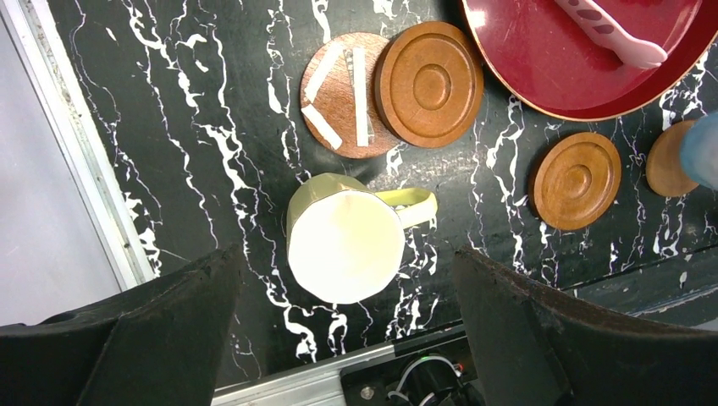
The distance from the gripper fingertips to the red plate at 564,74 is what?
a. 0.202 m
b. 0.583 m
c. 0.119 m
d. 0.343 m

d.

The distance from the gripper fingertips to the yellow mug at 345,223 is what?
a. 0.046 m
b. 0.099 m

b.

